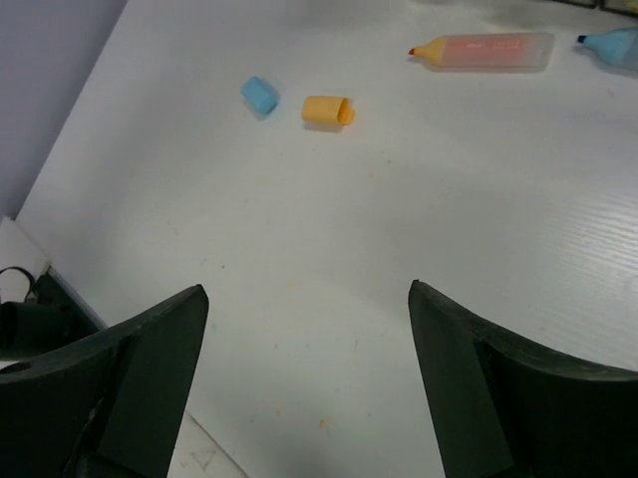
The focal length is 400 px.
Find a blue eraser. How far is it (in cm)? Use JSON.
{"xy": [260, 95], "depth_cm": 37.9}
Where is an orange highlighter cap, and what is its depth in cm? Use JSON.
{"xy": [327, 109], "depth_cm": 33.2}
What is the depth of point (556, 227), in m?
0.238
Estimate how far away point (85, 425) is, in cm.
7.2
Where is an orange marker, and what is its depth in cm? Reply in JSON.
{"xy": [487, 51], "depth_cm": 28.0}
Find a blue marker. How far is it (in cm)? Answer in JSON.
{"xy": [612, 45], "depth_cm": 24.1}
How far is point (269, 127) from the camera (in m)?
0.383
